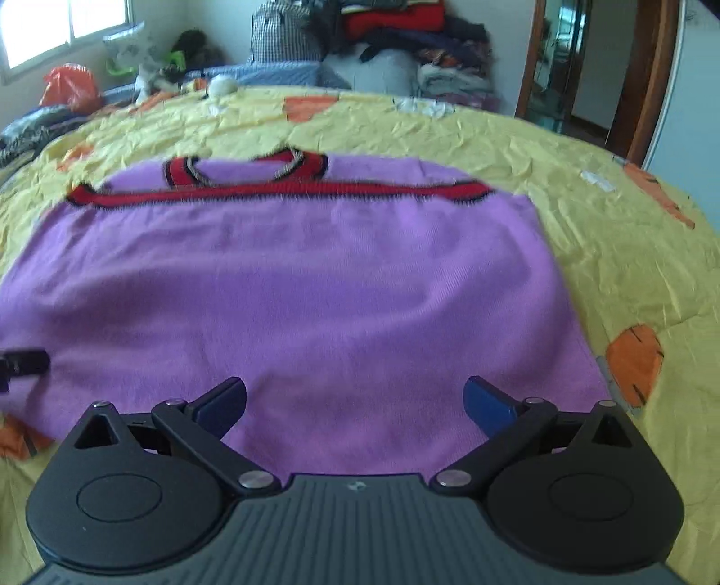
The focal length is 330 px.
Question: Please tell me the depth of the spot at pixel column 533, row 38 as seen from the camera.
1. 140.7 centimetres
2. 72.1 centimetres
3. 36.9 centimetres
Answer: 1

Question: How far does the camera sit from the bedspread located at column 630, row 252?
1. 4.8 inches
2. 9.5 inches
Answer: 2

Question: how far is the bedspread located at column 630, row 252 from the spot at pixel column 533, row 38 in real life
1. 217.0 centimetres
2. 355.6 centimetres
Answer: 1

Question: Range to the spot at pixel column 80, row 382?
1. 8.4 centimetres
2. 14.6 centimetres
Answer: 2

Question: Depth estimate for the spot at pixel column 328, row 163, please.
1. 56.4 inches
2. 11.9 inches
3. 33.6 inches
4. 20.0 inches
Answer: 2

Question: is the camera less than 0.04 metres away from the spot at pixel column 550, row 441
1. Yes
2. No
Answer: 2

